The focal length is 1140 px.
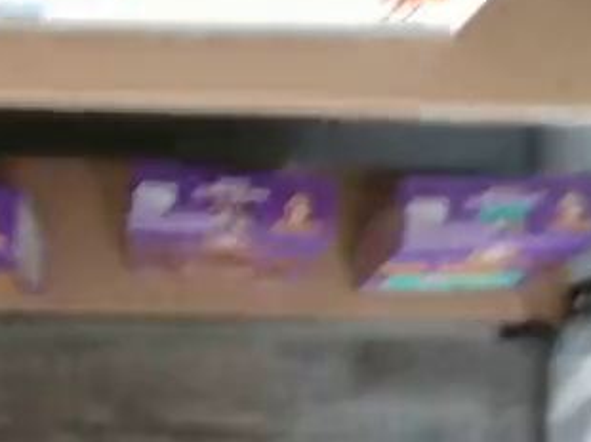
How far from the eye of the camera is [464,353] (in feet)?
3.401

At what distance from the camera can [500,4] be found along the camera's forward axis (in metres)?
0.323

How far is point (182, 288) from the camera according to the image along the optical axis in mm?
948

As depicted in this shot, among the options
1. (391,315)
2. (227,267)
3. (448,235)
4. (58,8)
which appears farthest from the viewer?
(391,315)

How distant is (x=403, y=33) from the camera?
319 millimetres

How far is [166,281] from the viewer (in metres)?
0.947

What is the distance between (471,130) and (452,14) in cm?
4.3

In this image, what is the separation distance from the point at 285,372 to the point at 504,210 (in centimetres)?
31.2

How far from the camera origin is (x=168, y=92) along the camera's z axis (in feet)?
1.019

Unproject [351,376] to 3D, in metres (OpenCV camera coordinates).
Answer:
(0.050, 0.138, 1.022)

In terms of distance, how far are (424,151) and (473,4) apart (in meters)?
0.067

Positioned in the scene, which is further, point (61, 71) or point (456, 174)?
point (456, 174)

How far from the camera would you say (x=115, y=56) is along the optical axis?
309mm

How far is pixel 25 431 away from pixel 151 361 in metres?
0.125

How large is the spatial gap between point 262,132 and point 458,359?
0.727 m

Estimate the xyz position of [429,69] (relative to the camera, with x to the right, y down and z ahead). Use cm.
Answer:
(3.6, -4.1, 31.9)

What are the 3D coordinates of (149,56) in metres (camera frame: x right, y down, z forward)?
(-0.040, -0.045, 0.310)

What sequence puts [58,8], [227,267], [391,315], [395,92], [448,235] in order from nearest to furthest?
[58,8] < [395,92] < [448,235] < [227,267] < [391,315]

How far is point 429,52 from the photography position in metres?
0.319

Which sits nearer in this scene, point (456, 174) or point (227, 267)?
point (456, 174)

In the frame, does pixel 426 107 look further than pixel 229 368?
No

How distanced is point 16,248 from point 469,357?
45.9cm

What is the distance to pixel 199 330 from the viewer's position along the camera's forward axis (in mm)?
1013
